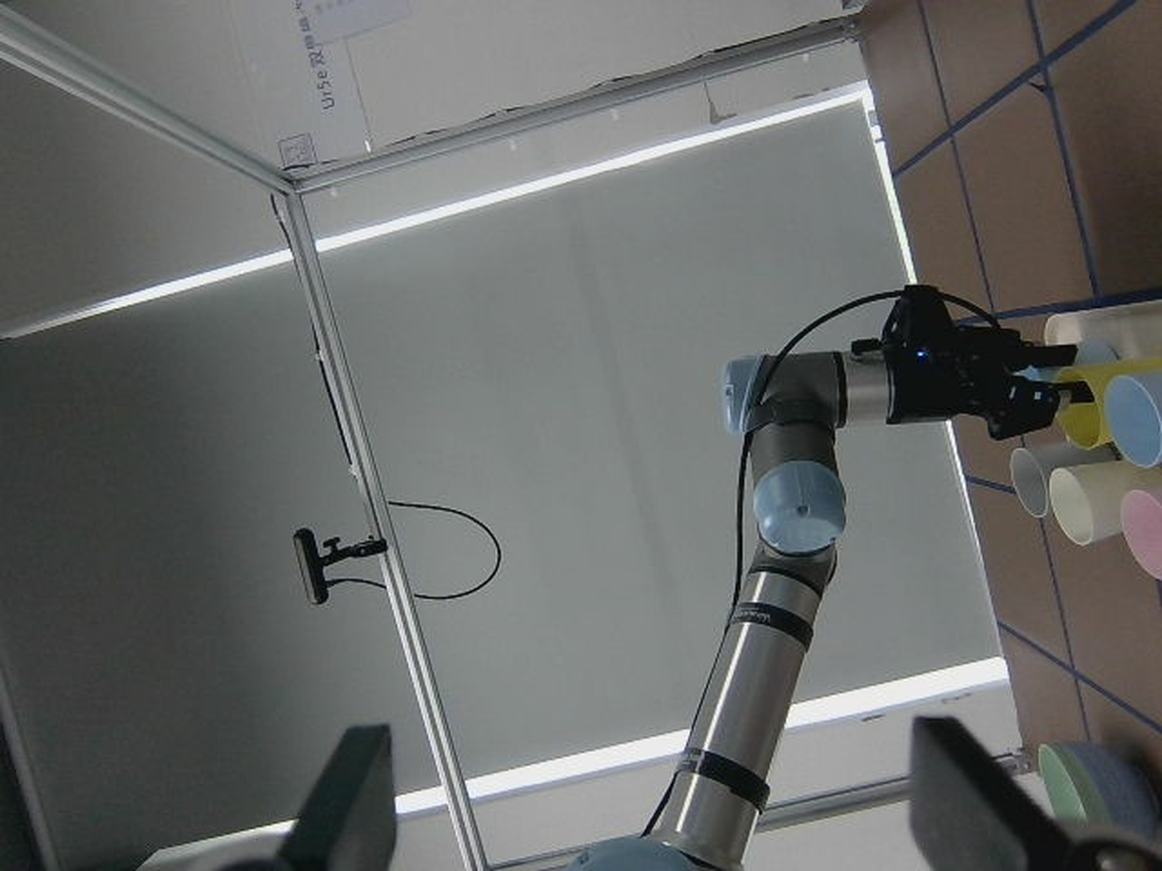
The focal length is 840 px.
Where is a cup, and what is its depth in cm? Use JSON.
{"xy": [1086, 494], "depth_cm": 78.2}
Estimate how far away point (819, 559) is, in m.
0.79
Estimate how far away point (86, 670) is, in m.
2.70
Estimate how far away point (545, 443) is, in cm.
256.6
